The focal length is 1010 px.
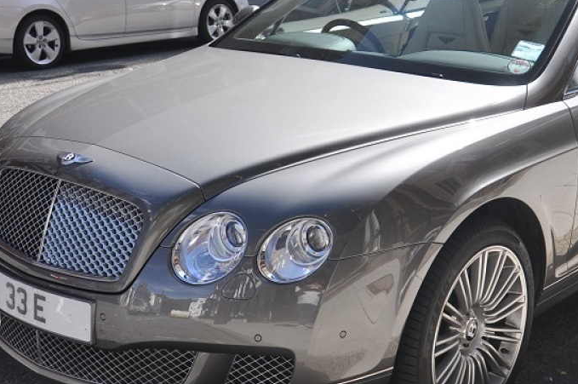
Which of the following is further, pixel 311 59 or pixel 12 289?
pixel 311 59

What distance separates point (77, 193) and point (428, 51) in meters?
1.61

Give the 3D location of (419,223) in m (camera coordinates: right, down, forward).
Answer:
(0.39, 0.09, 3.04)

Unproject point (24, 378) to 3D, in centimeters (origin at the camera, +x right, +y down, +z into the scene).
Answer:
(-97, 68, 382)

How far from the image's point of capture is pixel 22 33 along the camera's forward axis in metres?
11.2

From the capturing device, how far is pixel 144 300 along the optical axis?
9.77 feet

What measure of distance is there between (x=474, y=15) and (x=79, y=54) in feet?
30.1

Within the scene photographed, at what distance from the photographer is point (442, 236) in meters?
3.11

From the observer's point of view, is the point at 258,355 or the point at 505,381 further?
the point at 505,381

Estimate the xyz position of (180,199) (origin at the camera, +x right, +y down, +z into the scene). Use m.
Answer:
(-0.32, 0.02, 3.00)

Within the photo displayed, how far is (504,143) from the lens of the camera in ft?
11.2

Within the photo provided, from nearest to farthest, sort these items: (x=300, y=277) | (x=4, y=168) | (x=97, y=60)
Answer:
1. (x=300, y=277)
2. (x=4, y=168)
3. (x=97, y=60)

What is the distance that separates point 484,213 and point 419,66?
83 cm

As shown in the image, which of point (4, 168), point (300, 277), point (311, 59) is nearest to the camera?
point (300, 277)

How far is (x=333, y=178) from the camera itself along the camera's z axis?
3.03 meters

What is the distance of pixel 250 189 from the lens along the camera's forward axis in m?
3.00

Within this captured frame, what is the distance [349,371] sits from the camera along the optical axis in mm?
2993

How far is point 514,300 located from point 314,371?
910 mm

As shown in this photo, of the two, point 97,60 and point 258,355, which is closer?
point 258,355

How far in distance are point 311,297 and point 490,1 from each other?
6.14 feet

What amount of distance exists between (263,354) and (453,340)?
68 centimetres

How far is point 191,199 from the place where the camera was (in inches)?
118

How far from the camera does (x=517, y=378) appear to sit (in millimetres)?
3909
